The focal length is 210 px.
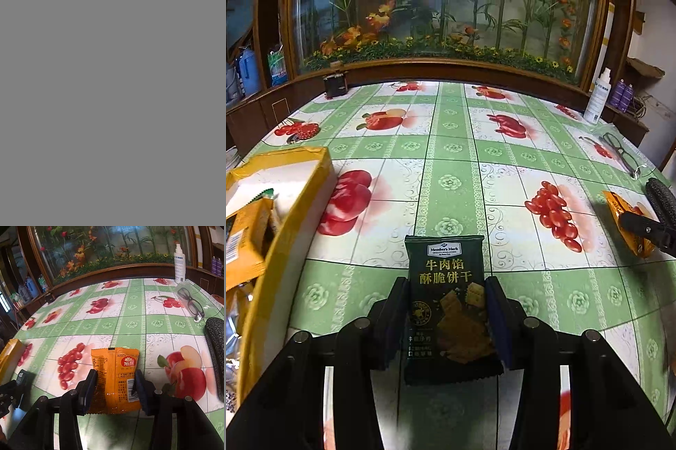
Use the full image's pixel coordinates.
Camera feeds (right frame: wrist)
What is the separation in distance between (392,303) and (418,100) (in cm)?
39.4

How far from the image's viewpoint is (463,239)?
13.5 centimetres

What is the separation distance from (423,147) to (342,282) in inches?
7.19

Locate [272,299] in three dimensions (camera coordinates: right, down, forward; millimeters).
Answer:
(-108, 45, 90)

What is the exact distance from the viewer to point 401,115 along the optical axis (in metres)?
0.32

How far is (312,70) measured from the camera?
2.633 ft

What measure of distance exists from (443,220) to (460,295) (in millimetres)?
80

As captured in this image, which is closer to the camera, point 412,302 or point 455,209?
point 412,302

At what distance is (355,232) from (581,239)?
0.21 meters

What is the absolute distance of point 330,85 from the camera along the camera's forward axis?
36.9 centimetres

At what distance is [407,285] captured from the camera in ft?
0.38

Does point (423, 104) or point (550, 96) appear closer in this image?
point (423, 104)

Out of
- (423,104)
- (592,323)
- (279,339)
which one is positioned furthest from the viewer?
(423,104)

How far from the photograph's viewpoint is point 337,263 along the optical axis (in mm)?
147

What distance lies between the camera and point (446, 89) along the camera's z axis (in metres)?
0.43

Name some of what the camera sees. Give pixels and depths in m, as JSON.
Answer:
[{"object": "dark green cracker packet", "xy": [447, 287], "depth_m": 0.116}, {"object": "yellow box", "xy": [293, 221], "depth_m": 0.119}]

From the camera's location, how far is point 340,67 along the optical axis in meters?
0.35

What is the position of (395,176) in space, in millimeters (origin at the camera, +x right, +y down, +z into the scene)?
(-58, -51, 213)
